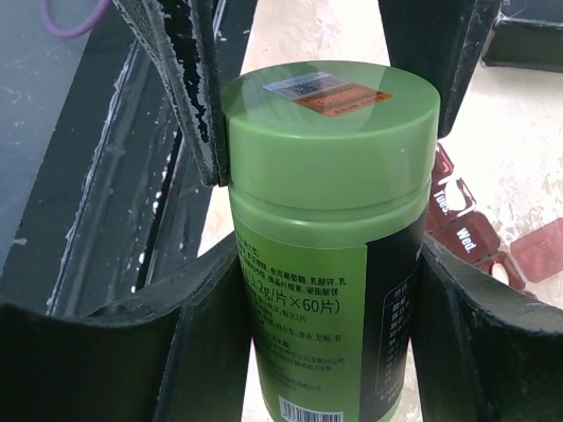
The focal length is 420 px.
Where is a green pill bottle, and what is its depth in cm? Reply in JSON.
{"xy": [333, 138], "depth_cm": 7.6}
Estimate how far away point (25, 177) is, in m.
0.342
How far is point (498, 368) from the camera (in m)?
0.065
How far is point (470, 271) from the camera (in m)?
0.100
